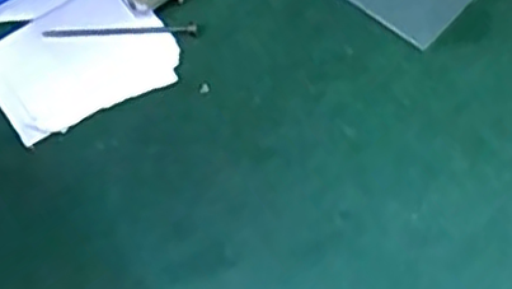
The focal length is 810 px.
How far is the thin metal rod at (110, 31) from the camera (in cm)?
39.5
